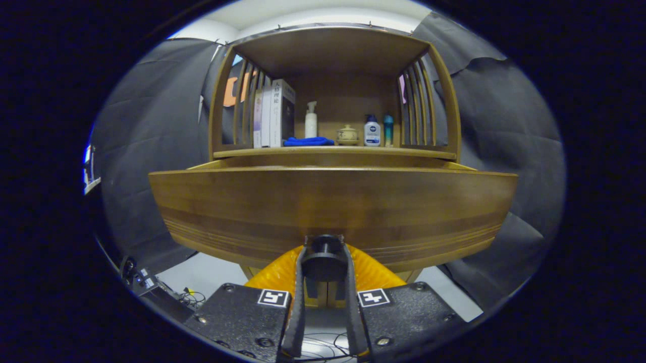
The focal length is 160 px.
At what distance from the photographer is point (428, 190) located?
0.13m

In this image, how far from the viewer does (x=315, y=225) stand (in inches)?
5.90

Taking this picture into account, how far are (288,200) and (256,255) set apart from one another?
10.6 cm

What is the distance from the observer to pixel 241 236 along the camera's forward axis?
0.536 ft

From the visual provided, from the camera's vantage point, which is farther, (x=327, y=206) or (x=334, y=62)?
(x=334, y=62)

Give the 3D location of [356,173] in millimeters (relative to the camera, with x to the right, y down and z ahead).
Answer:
(23, -9, 132)

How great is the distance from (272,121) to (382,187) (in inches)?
19.91

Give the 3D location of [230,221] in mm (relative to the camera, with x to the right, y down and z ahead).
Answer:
(-111, 50, 157)

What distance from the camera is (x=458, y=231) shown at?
0.15 metres

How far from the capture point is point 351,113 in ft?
2.02

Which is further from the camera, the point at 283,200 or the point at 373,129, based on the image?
the point at 373,129

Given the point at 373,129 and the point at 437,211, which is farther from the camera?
the point at 373,129

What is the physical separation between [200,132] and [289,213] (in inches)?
50.03

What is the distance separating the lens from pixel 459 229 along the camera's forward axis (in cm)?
14.9

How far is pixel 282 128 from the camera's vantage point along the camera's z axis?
20.50 inches

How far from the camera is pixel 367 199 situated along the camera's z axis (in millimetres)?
139

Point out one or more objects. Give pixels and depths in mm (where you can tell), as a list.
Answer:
- white pump bottle [311,121]: 595 mm
- white-and-blue bottle [372,132]: 601 mm
- dark round knob [324,252]
- blue cloth [308,142]: 540 mm
- small ceramic pot [347,135]: 586 mm

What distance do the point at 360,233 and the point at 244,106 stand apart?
0.54m
